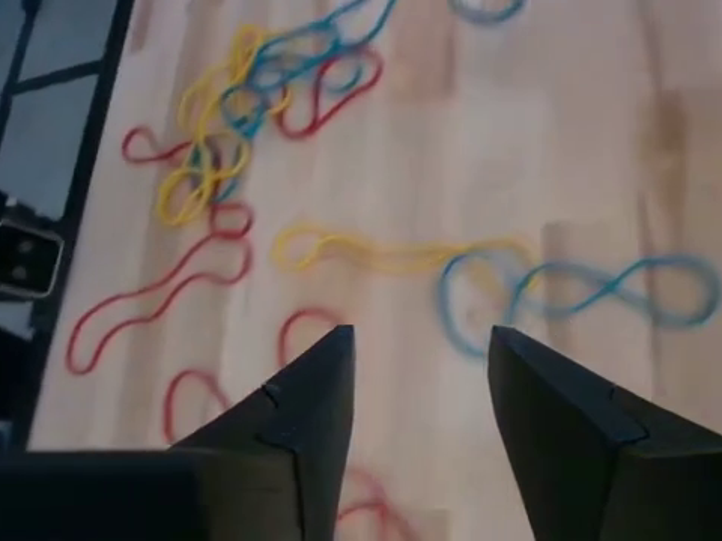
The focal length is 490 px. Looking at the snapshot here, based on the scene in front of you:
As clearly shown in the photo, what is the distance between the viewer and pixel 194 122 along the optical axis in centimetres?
34.5

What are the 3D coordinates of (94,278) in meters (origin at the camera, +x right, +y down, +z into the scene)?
(-0.181, 0.006, 0.341)

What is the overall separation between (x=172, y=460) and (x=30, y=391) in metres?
0.37

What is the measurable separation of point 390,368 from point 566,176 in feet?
0.43

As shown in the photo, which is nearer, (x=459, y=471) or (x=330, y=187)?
(x=459, y=471)

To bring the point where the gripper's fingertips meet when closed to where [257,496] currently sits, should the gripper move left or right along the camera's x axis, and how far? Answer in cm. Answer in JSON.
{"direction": "left", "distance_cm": 2.5}

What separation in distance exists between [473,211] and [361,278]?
6.9cm

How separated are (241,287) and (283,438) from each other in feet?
0.79

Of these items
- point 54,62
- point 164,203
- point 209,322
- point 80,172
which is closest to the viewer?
point 209,322

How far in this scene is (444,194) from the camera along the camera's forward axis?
26.1 centimetres

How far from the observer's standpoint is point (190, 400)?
28.5 cm

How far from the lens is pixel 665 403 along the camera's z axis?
197 millimetres

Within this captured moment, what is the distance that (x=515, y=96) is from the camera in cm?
26.0

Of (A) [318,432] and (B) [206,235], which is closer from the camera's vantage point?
(A) [318,432]

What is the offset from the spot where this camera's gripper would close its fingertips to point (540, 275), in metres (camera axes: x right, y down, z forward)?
(0.070, -0.015, 0.122)

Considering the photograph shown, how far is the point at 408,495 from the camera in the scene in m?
0.23

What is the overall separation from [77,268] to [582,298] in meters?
0.33

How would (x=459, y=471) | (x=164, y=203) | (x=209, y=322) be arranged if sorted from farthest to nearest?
(x=164, y=203) → (x=209, y=322) → (x=459, y=471)

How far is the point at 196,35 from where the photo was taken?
1.224 feet

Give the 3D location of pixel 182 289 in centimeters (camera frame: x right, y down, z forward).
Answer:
(-11.0, 1.2, 30.9)

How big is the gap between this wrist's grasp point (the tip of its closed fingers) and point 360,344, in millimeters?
149

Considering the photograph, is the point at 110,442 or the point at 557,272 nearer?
the point at 557,272

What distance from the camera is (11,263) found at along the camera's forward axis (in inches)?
12.48

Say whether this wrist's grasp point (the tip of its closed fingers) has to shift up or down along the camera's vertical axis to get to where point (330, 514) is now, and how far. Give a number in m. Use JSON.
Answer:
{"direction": "down", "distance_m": 0.022}

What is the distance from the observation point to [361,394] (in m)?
0.25

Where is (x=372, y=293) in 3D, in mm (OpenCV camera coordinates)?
(6, 12, 261)

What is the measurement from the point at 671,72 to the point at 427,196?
0.440 feet
